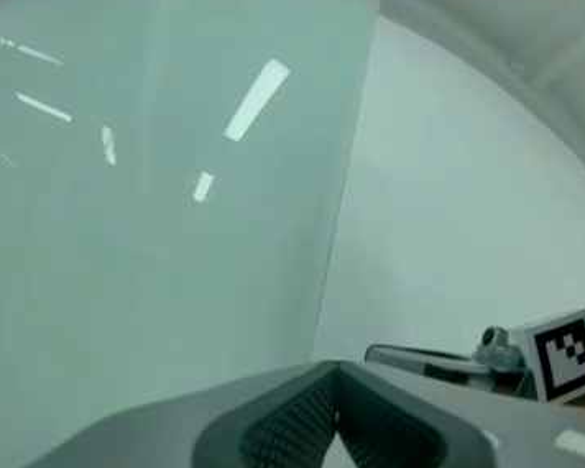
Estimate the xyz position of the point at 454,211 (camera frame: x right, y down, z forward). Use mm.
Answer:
(387, -59, 516)

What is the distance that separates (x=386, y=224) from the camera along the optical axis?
0.483 metres

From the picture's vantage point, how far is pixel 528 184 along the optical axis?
1.968 ft

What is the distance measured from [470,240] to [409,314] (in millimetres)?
256

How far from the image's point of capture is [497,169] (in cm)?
58.9

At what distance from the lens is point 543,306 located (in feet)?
1.557

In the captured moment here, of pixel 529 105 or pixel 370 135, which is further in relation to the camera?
pixel 529 105

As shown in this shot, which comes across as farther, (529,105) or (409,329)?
(529,105)

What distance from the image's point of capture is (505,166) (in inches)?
23.66

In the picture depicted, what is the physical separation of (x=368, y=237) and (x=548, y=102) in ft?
4.440

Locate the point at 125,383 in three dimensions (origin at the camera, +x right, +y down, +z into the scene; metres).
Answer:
(-0.309, 0.259, 0.375)

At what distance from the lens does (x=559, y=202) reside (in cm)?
61.2

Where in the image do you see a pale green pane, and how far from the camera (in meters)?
[110, 188], 0.459 meters

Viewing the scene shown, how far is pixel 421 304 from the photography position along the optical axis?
1.445ft

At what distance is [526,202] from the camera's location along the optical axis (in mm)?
574

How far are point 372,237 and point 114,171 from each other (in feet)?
1.787

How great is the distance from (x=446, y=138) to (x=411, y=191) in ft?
0.798
